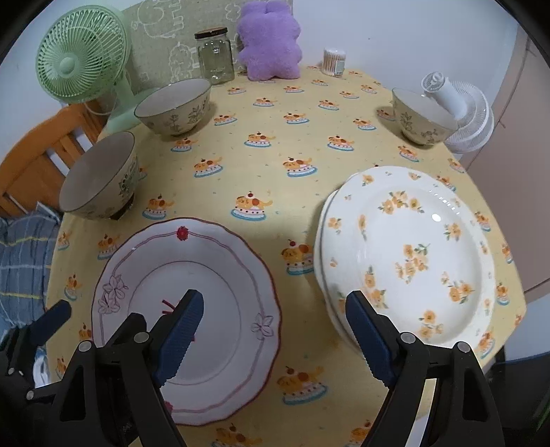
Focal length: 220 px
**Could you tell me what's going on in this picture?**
Black robot grippers reach over a table with a cake-patterned cloth, set with floral plates and bowls, with a purple teddy bear and fans towards the back.

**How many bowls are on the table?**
Three bowls

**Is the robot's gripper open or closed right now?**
It looks open, with the fingers spread apart.

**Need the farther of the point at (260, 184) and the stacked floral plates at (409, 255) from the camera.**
the point at (260, 184)

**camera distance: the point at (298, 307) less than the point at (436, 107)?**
yes

